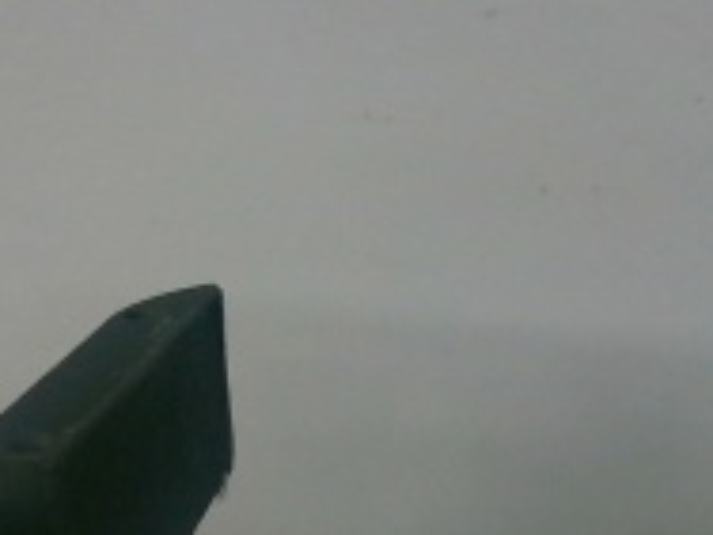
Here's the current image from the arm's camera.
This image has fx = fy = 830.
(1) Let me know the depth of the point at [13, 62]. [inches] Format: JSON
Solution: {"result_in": 10.0}
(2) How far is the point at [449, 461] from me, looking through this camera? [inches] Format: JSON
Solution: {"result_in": 6.4}
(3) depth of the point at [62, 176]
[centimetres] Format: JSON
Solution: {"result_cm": 22.4}
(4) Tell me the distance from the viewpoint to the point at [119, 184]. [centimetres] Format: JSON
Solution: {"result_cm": 22.0}
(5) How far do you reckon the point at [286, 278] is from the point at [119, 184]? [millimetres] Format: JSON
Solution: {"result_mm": 56}
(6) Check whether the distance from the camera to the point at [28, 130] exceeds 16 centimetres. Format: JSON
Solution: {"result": true}
